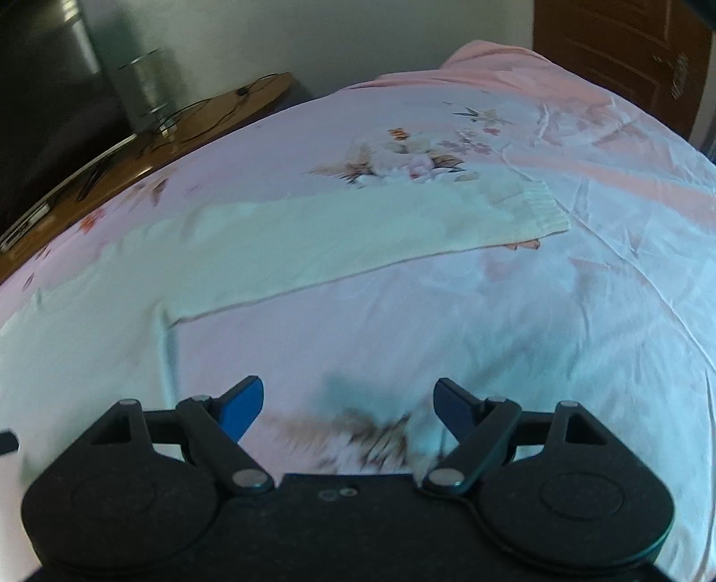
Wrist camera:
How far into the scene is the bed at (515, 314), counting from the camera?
0.226 m.
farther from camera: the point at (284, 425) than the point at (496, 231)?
No.
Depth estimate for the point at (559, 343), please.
0.206 m.
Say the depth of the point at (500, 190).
0.305 m.
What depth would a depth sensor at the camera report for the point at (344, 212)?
0.318 m.
